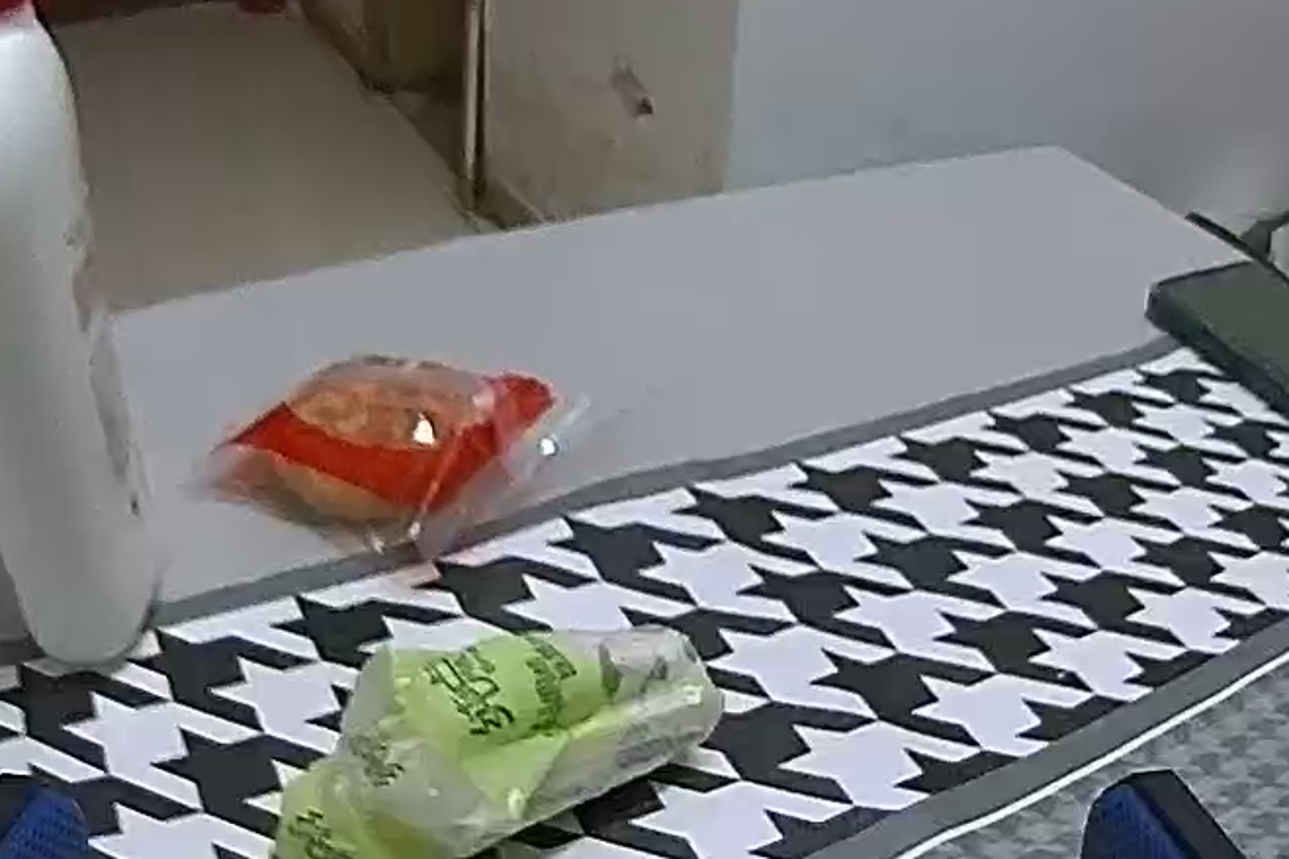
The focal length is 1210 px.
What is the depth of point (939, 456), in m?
0.349
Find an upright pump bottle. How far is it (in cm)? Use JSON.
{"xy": [8, 284], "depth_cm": 21.4}
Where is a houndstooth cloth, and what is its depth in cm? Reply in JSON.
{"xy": [967, 617], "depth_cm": 29.2}
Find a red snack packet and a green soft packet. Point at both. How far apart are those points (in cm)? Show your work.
Red snack packet: at (390, 441), depth ≈ 30.9 cm
Green soft packet: at (488, 783), depth ≈ 20.7 cm
Offset in the image plane ≈ 6.8 cm
Depth offset = 30.9 - 20.7 = 10.2 cm
Distance = sqrt(offset in the image plane^2 + depth offset^2) = sqrt(6.8^2 + 10.2^2) = 12.3 cm
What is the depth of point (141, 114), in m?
2.703
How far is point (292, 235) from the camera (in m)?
2.153
